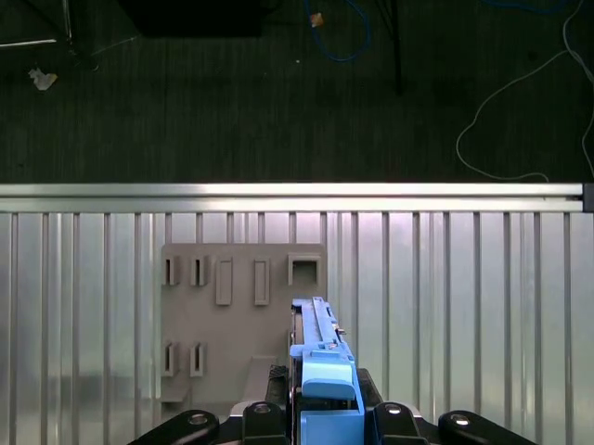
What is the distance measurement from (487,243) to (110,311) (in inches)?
19.48

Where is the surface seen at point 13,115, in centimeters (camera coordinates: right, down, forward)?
(-101.1, -39.8, 129.3)

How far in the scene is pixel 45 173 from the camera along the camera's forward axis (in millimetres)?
1296

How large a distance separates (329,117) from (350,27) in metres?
0.333

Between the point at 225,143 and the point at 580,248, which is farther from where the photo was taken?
the point at 225,143

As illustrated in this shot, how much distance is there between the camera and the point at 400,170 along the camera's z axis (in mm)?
1308

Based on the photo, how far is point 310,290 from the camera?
0.464 metres

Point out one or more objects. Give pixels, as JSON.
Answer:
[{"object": "disk", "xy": [316, 334]}]

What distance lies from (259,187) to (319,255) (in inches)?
4.59

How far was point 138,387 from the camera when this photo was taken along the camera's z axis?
18.36 inches

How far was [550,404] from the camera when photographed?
0.476 metres

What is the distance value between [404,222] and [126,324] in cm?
38.0

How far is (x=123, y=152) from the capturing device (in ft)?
4.265

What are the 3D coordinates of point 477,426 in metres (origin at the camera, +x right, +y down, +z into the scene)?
(0.049, 0.055, 0.099)

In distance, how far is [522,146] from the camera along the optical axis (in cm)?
131.9

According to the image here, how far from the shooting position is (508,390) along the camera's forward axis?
47.5 centimetres

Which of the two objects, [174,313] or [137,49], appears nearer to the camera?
[174,313]
